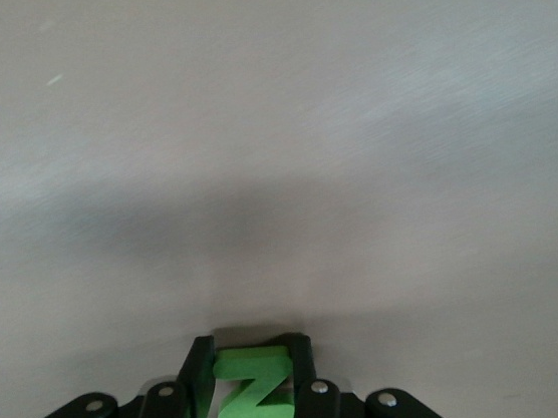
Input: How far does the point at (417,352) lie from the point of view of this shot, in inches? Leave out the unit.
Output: 6.2
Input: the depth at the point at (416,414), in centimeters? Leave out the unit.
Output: 10.1
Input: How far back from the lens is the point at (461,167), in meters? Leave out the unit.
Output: 0.148
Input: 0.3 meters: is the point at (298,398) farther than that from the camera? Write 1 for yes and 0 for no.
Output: 0
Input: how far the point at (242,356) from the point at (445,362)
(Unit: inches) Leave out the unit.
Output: 3.2
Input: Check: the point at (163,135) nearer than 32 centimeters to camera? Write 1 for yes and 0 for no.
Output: 1
